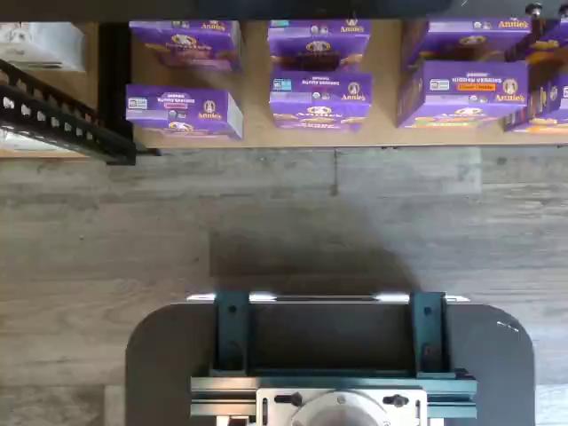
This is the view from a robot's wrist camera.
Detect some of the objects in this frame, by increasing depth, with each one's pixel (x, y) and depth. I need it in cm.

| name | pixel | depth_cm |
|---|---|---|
| black metal shelf frame | [29, 106] | 62.2 |
| purple Annie's box | [438, 94] | 71.8 |
| purple Annie's box | [341, 101] | 72.5 |
| purple Annie's box | [176, 111] | 72.7 |
| purple Annie's box | [311, 45] | 75.0 |
| purple Annie's box | [486, 39] | 76.6 |
| purple Annie's box | [546, 112] | 77.0 |
| white package | [28, 45] | 77.6 |
| purple Annie's box | [547, 36] | 78.1 |
| purple Annie's box | [208, 43] | 78.1 |
| white package | [17, 143] | 84.0 |

